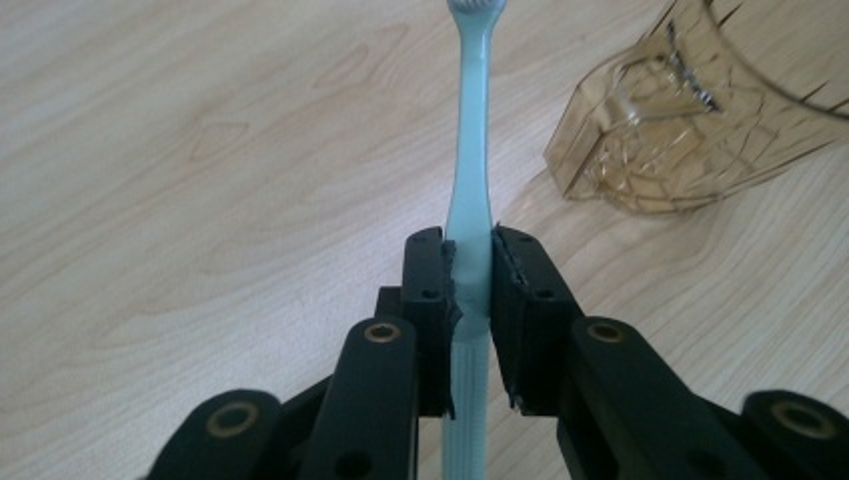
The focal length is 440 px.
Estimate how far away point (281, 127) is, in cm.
21.5
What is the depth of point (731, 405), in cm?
19.1
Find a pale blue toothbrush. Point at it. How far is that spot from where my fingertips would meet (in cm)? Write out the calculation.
Where the fingertips would meet: at (461, 269), depth ~ 11.4 cm
Pale blue toothbrush: at (465, 201), depth ~ 9.9 cm
Ahead = object depth - fingertip depth = 9.9 - 11.4 = -1.5 cm
Right of the fingertips ~ 0.0 cm
Down from the fingertips ~ -1.6 cm
Distance = sqrt(ahead**2 + right**2 + down**2) = sqrt((-1.5)**2 + 0.0**2 + (-1.6)**2) = 2.2 cm
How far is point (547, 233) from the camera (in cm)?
20.7
